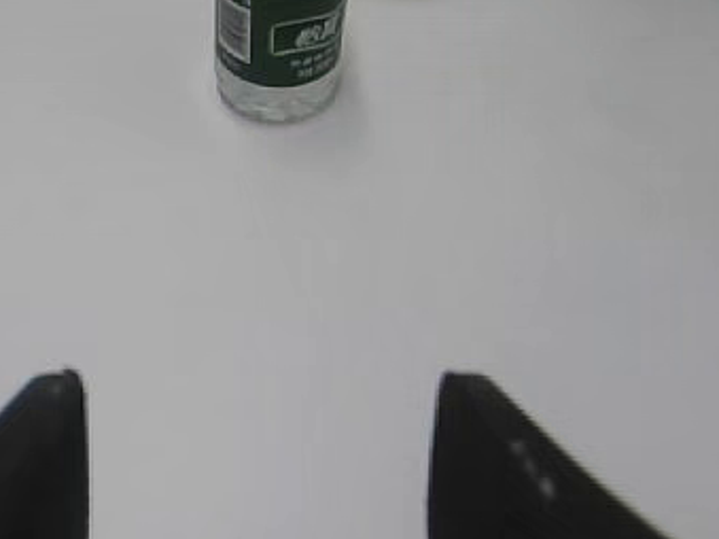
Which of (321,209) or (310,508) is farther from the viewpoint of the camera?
(321,209)

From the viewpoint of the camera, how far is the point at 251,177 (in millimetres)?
457

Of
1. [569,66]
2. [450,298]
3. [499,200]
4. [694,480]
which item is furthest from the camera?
[569,66]

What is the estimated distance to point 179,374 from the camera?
15.52 inches

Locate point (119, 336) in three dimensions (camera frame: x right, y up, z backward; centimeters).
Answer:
(-9.3, -2.6, -40.1)

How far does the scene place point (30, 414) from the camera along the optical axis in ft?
0.338

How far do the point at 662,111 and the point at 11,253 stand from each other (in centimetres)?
30.4

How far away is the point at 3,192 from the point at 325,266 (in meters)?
0.144

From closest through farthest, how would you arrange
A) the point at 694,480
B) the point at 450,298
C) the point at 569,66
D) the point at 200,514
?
1. the point at 200,514
2. the point at 694,480
3. the point at 450,298
4. the point at 569,66

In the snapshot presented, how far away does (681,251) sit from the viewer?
17.94 inches

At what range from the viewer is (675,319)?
0.435 metres

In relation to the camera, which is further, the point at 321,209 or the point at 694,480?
the point at 321,209

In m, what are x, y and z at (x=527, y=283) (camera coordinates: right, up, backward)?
(0.067, -0.005, -0.437)

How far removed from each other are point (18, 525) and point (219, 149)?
384 millimetres

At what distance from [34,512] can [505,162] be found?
40.0 centimetres

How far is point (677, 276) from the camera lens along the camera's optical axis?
44.7 cm

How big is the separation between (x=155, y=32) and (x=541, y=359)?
0.246m

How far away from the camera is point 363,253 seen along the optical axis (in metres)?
0.438

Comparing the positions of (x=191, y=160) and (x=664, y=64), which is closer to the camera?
(x=191, y=160)

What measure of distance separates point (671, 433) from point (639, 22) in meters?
0.233

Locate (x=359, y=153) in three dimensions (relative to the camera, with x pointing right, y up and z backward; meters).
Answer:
(0.000, 0.052, -0.471)

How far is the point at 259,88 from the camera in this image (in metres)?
0.459

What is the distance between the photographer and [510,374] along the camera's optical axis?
41.1 centimetres
